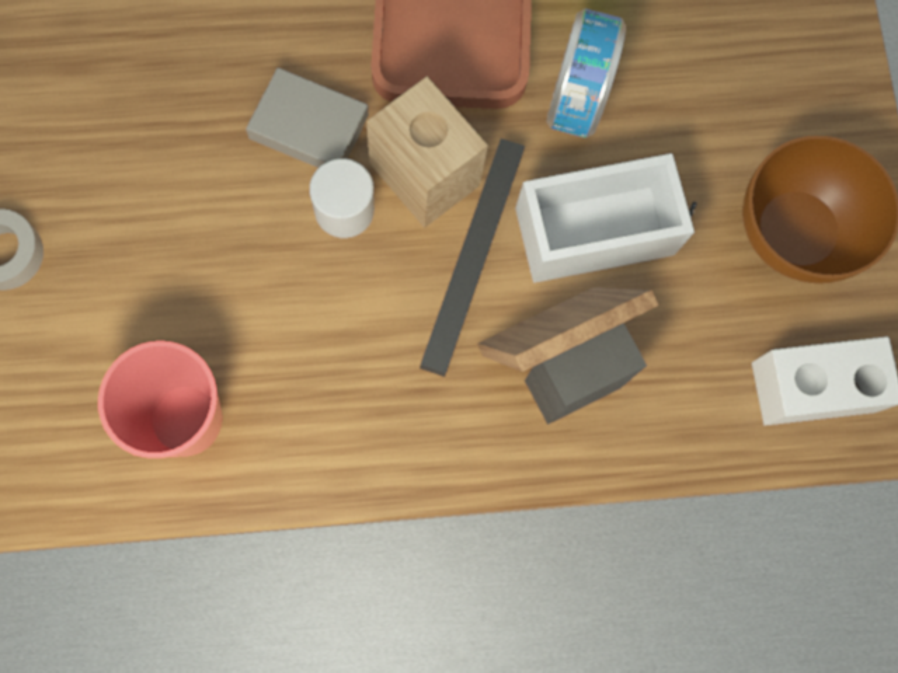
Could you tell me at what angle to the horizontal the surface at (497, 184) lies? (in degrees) 0
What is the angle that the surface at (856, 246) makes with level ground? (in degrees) 52
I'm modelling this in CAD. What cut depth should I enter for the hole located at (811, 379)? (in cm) 2
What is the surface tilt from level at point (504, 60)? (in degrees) 0
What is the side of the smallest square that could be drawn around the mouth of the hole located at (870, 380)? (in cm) 2
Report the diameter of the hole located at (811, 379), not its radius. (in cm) 2
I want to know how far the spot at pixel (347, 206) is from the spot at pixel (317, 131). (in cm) 8
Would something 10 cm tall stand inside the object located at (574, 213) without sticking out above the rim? No.
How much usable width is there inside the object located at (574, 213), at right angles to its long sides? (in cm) 5
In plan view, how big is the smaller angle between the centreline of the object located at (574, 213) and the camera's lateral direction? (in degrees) 12
